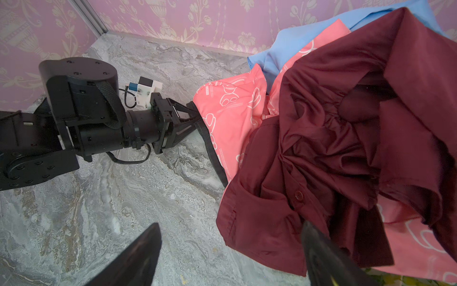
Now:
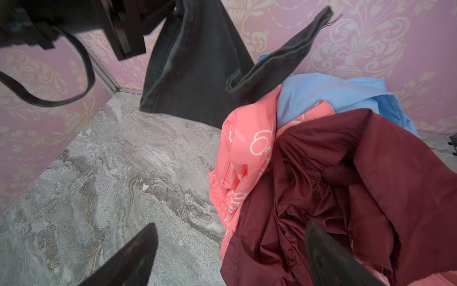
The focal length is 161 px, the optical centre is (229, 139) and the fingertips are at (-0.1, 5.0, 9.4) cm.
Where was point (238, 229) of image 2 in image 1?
[237, 176]
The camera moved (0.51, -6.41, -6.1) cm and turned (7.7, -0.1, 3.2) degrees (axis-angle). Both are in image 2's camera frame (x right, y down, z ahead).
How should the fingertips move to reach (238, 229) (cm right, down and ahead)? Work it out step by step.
In image 1: (237, 176)
Lens distortion: small, but non-square pixels can throw off triangulation
Depth: about 23.8 cm
Right of the camera: about 1.3 cm
Down from the camera: about 12.6 cm
From the fingertips = (right, down, depth) - fingertips = (1.3, 12.6, 23.8) - (-0.1, 5.0, 9.4) = (1.4, 7.6, 14.4) cm
Between the fingers? no
